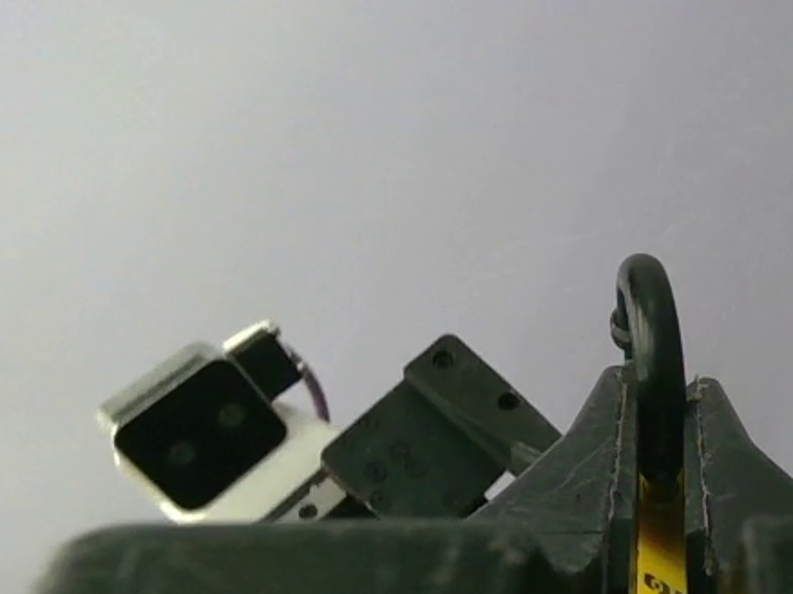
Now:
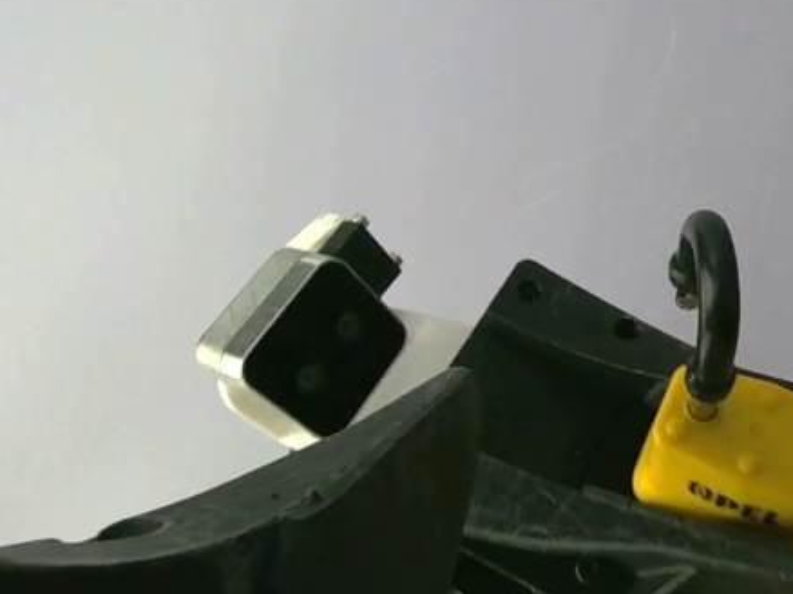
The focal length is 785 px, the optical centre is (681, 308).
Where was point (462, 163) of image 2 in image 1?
[440, 217]
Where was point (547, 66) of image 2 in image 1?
[545, 146]
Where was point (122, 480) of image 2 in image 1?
out of view
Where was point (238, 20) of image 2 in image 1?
[257, 30]
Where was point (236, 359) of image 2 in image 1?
moved
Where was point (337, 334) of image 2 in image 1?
moved
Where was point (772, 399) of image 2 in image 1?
moved
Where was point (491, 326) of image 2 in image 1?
moved
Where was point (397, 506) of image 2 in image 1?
on the gripper
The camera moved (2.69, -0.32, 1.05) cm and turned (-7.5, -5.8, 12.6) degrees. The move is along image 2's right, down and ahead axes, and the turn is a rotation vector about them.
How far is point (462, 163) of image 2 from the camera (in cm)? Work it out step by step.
In image 1: (440, 217)
Lens distortion: small
With the camera's turn undone = (440, 217) rotated by (7.5, 5.8, -12.6) degrees = (495, 162)
Shift in x = 495 − 462 = 33 px
Pixels from centre = 495 − 681 = -186 px
Depth = (focal length × move right − pixels from centre × move ahead) / shift = (785 × 2.69 − (-186) × 1.05) / 33 = (2111.65 − (-195.3)) / 33 = 2306.95 / 33 = 69.9 cm
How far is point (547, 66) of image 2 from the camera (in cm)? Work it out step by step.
In image 1: (545, 146)
Lens distortion: small
With the camera's turn undone = (545, 146) rotated by (7.5, 5.8, -12.6) degrees = (578, 65)
Shift in x = 578 − 547 = 31 px
Pixels from centre = 578 − 681 = -103 px
Depth = (focal length × move right − pixels from centre × move ahead) / shift = (785 × 2.69 − (-103) × 1.05) / 31 = (2111.65 − (-108.15)) / 31 = 2219.8 / 31 = 71.6 cm
